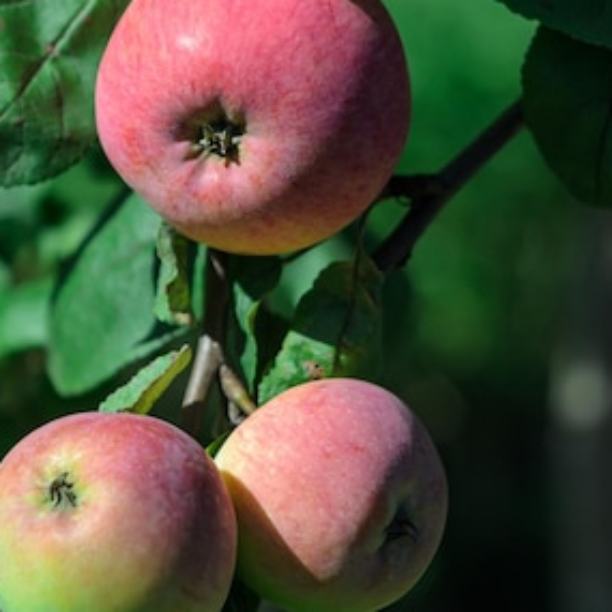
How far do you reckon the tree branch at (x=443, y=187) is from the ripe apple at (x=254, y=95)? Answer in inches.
About 2.7 inches apart.
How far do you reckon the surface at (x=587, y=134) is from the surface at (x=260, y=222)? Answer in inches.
About 3.3 inches apart.
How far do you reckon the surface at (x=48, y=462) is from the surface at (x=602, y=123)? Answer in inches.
About 6.0 inches apart.
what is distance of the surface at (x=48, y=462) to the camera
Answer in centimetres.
About 50.1 centimetres.
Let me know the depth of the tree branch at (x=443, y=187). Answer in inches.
It's 22.8 inches away.
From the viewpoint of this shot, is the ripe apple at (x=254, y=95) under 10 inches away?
No.
